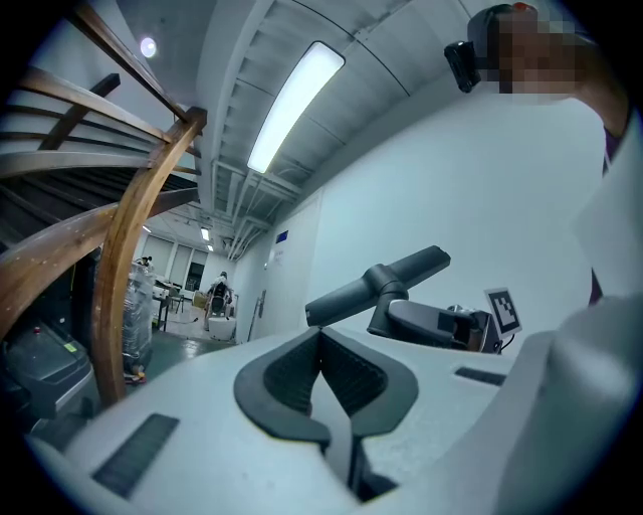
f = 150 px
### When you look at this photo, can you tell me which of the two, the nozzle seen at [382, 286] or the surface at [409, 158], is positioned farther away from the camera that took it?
It would be the surface at [409, 158].

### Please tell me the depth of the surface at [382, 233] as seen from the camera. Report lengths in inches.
28.1in.

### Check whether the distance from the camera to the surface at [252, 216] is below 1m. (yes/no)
no

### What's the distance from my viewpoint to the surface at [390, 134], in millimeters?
Maybe 815mm.

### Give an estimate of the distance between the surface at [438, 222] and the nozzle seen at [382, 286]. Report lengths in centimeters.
~51.1cm

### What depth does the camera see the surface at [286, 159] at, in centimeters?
I'd estimate 149.3cm.

